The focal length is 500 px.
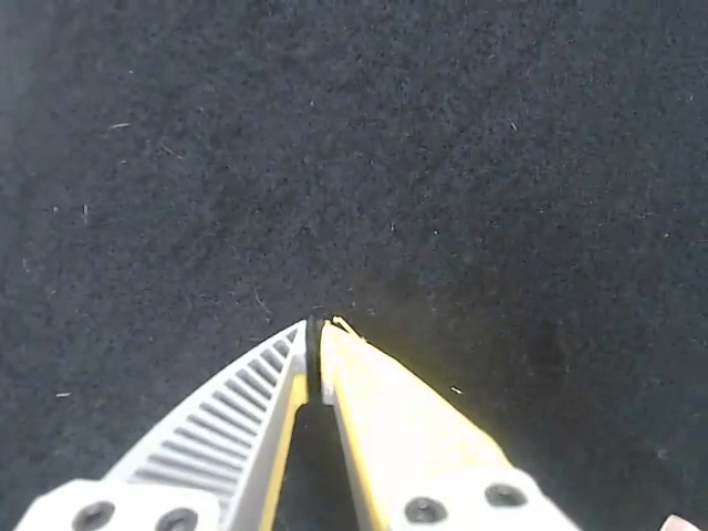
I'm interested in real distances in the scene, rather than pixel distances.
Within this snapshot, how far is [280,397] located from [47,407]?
0.260 ft

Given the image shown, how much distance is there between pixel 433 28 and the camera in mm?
174

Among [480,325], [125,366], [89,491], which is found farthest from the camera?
[480,325]

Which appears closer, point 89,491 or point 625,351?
point 89,491

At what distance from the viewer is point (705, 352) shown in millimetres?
182

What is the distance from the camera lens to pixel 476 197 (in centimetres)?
17.1

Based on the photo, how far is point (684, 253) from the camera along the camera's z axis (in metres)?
0.185

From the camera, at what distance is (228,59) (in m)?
0.160

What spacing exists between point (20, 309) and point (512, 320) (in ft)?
0.492

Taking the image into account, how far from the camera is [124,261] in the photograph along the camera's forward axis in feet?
0.484

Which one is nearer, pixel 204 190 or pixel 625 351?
pixel 204 190

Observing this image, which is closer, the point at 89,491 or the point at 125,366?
the point at 89,491

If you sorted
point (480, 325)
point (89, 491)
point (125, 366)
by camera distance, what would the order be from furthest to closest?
point (480, 325) > point (125, 366) > point (89, 491)

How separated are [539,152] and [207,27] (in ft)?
0.389

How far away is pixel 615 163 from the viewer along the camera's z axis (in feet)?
0.600

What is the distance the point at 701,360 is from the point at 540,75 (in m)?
0.118

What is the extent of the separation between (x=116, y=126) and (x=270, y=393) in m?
0.098

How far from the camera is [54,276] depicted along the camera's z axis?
0.144 m

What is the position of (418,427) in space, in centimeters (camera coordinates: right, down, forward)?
(1.4, 3.1, 9.4)

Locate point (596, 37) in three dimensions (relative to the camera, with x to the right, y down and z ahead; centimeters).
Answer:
(9.5, -8.2, 18.7)

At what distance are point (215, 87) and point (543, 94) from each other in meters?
0.114

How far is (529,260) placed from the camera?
17.2 centimetres

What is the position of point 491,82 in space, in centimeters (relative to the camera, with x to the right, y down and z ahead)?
(5.2, -6.2, 17.7)
